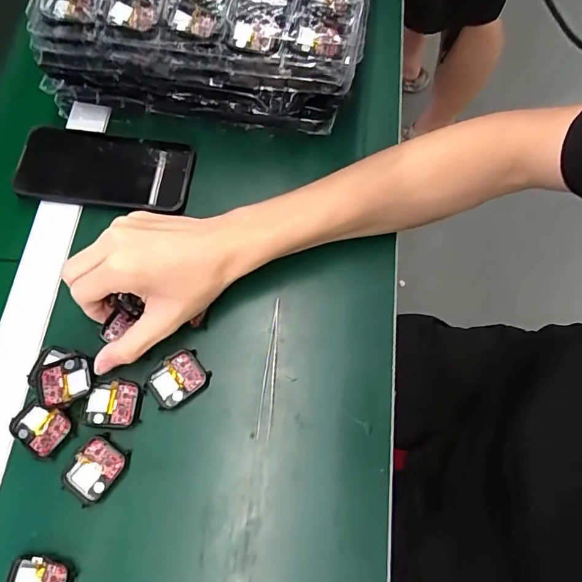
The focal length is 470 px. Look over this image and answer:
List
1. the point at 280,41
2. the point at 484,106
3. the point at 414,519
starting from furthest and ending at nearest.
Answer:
the point at 484,106
the point at 414,519
the point at 280,41

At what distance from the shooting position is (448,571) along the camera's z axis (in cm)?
50.7

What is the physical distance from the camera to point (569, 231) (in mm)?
537

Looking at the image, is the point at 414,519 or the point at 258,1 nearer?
the point at 258,1

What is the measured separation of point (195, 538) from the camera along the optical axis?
0.352m

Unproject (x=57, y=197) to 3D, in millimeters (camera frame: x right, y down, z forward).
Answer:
(-216, -86, 438)

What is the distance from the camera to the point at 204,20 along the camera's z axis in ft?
1.331

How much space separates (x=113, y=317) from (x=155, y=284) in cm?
6.8

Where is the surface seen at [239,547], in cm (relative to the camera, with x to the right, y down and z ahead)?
(-3.8, 19.0, 34.9)

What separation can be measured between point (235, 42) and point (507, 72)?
84.0cm

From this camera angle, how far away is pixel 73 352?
15.07 inches

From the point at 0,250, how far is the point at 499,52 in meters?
0.995

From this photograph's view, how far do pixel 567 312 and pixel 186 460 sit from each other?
47.9 centimetres

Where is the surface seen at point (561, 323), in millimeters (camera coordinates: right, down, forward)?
(333, 40, 582)

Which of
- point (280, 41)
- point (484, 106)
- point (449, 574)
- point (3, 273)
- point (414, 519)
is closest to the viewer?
point (280, 41)

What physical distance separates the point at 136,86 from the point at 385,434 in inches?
14.80

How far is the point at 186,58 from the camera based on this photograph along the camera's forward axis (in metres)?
0.406

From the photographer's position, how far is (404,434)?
2.015ft

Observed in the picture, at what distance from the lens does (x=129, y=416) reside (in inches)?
14.73

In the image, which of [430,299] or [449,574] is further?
[430,299]

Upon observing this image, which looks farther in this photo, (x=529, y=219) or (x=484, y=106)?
(x=484, y=106)

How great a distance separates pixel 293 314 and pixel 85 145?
27.4 cm

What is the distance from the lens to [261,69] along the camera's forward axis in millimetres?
400
